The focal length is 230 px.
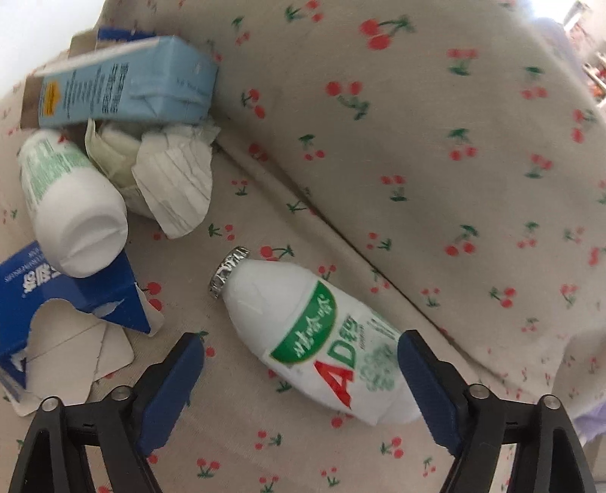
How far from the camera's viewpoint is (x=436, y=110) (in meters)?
0.097

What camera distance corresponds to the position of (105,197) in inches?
2.46

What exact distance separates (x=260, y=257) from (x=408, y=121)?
10.5 centimetres

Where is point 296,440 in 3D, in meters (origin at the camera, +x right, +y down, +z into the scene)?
(-0.004, 0.098, 0.118)

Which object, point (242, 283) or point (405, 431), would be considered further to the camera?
point (405, 431)

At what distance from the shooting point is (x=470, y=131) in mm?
94

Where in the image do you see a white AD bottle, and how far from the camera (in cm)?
(322, 341), 10.5 cm

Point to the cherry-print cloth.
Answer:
[436,171]

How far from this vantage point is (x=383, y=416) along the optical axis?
10.5cm

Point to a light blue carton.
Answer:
[125, 87]

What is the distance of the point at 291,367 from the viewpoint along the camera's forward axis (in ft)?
0.340

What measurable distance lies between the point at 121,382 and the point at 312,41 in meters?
0.195

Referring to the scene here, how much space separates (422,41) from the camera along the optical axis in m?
0.081

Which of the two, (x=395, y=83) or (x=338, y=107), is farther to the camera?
(x=338, y=107)

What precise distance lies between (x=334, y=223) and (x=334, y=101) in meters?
0.075

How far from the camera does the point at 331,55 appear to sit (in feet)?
0.338

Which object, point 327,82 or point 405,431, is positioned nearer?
point 327,82

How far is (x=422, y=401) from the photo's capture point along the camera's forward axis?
0.082 meters

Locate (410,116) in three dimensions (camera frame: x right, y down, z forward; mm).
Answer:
(49, -63, 105)

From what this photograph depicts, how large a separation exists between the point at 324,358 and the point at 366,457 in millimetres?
85

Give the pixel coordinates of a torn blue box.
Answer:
(64, 296)
